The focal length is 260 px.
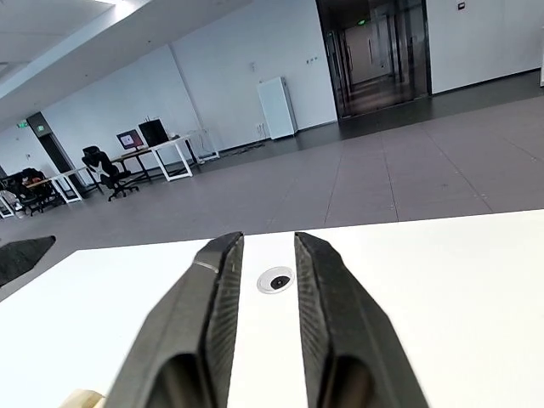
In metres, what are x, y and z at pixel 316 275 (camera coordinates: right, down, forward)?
(0.012, 0.015, 0.068)

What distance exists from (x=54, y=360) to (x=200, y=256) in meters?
0.467

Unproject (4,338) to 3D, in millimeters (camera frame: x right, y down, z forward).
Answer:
(-492, 219, 465)

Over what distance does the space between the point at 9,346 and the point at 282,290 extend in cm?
49.7

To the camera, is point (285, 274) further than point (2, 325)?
No

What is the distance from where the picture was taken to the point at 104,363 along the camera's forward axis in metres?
0.344

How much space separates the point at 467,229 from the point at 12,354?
2.416 ft

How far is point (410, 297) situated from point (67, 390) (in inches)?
17.06

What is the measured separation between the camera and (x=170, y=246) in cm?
59.5

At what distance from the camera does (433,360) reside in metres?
0.228

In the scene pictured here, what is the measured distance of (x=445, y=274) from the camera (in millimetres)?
304

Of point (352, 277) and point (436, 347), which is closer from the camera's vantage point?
point (352, 277)

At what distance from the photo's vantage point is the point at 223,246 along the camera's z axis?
78mm

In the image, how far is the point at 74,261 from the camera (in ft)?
2.296

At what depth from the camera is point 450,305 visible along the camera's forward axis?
0.269 meters

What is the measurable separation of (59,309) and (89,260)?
194 millimetres

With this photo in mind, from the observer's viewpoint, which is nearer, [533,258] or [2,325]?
[533,258]

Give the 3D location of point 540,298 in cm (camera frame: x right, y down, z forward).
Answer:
(26.2, 7.6, 24.6)

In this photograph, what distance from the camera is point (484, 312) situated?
0.252 m

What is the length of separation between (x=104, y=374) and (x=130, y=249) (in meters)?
0.379

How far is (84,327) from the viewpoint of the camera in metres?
0.427

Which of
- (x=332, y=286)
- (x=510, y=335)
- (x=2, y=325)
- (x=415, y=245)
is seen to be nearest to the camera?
(x=332, y=286)

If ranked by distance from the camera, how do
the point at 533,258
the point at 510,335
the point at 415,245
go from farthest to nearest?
the point at 415,245 → the point at 533,258 → the point at 510,335
